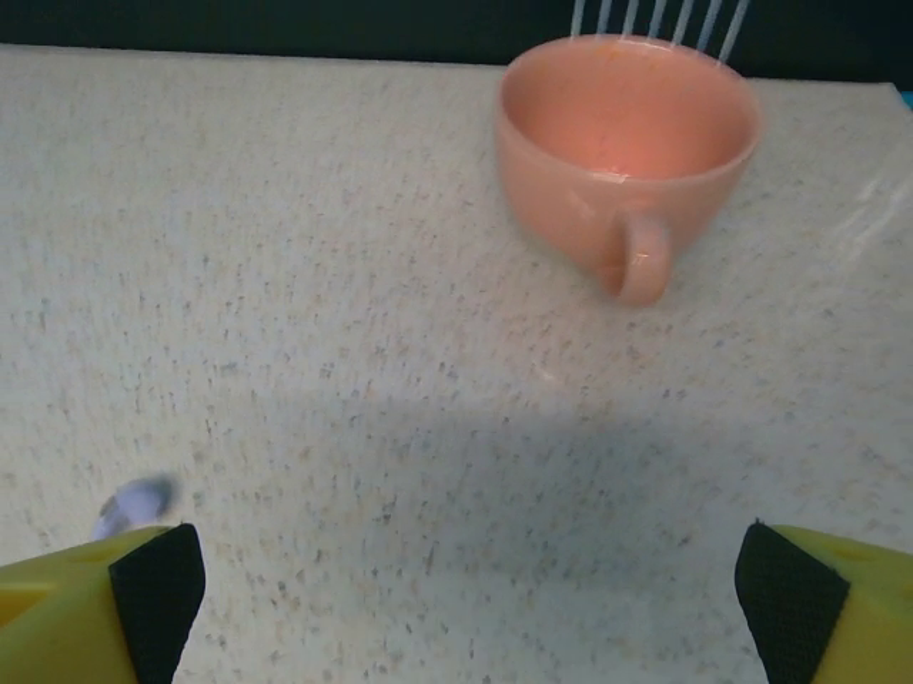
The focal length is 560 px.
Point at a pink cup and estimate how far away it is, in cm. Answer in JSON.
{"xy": [629, 136], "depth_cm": 28.9}
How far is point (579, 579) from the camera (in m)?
0.199
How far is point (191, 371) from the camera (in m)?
0.252
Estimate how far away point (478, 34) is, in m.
0.409
